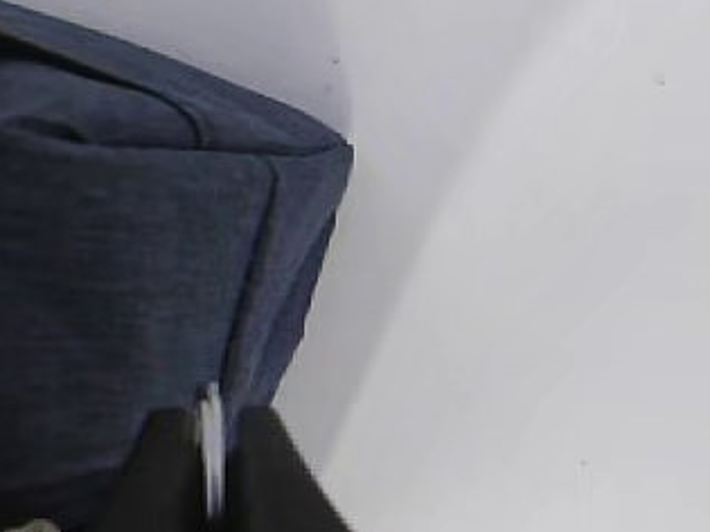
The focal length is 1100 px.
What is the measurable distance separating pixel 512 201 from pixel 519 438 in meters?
0.055

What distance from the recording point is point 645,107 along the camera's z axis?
259 mm

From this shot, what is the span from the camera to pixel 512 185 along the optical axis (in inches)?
10.49

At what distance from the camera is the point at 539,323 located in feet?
0.863

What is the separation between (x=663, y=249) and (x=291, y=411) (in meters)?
0.095

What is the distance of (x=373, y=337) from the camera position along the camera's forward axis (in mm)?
273

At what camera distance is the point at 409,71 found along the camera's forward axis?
0.274 m

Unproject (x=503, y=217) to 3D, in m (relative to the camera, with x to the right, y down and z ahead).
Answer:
(0.035, -0.011, 0.267)

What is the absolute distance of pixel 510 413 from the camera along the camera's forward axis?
0.866 feet

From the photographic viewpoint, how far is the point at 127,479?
0.098m

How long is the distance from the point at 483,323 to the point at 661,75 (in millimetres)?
68

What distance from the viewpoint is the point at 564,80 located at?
26.4 cm

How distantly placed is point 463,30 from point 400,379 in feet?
0.280

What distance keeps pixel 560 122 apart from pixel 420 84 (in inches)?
1.35

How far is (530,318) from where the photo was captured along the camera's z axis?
0.264m

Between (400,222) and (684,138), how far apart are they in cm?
6.6

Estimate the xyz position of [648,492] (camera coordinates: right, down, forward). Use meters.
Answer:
(0.064, 0.050, 0.256)

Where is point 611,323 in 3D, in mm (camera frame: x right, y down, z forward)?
(57, 13, 259)
